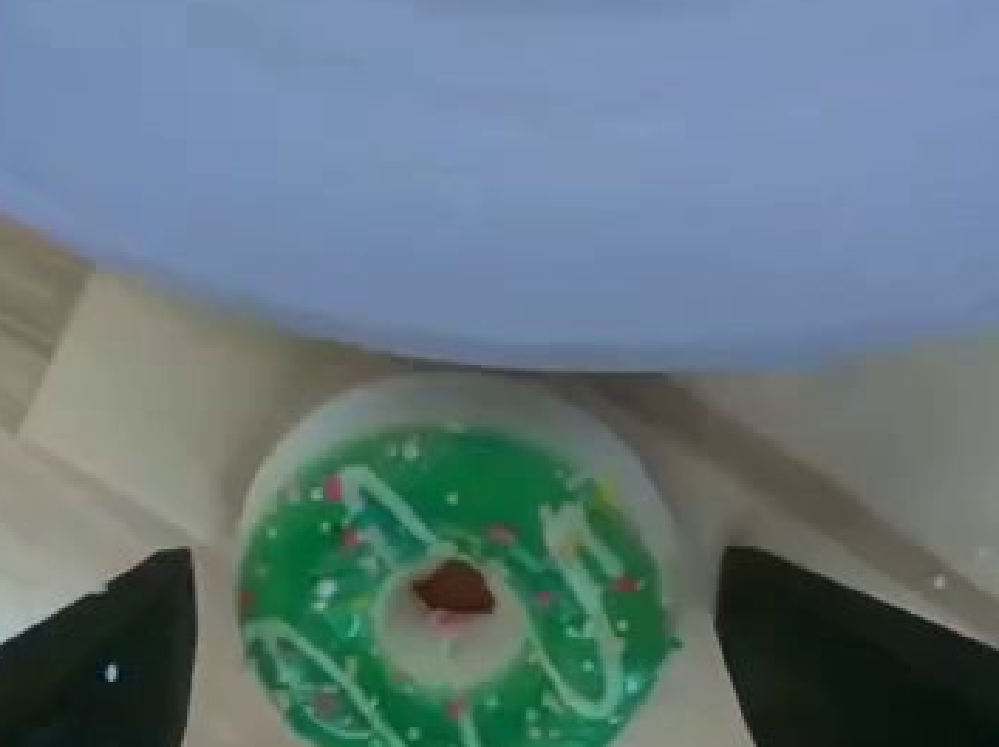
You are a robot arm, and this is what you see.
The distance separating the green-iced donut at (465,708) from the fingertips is 1.5 cm.
